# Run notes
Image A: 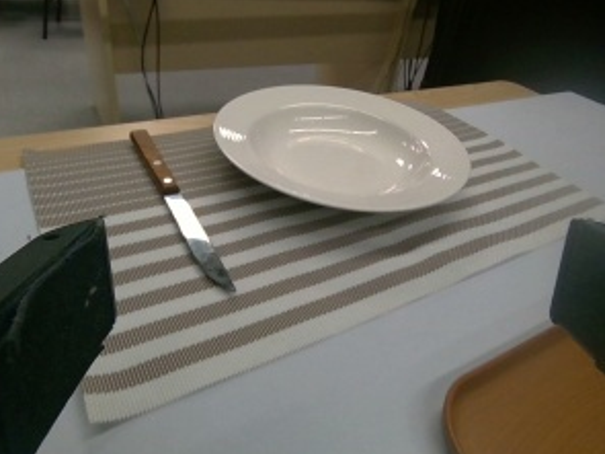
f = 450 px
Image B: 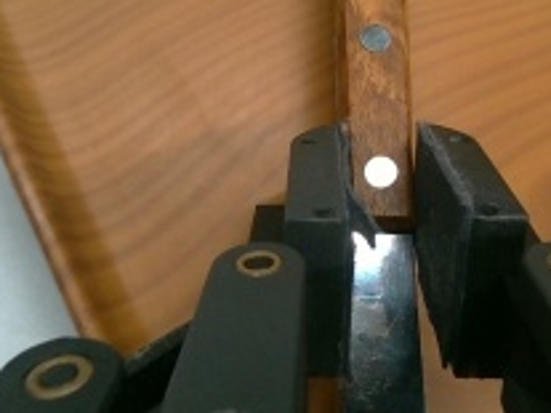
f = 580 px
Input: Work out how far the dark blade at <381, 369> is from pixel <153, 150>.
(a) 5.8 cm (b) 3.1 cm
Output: a
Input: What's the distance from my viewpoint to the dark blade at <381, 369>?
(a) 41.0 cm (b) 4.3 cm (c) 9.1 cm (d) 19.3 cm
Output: c
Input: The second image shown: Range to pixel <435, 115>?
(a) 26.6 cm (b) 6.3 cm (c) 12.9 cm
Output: c
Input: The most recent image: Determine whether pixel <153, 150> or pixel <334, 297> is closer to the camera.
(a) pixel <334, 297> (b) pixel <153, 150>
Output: a
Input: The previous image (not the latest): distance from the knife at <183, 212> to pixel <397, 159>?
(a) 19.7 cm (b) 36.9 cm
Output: a
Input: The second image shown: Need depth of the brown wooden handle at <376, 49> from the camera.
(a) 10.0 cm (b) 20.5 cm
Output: a
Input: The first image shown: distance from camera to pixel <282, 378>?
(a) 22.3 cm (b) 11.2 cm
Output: a
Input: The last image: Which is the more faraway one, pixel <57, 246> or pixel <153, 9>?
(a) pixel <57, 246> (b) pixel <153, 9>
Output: b
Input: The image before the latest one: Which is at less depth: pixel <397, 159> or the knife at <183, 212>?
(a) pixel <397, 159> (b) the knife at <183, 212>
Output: b
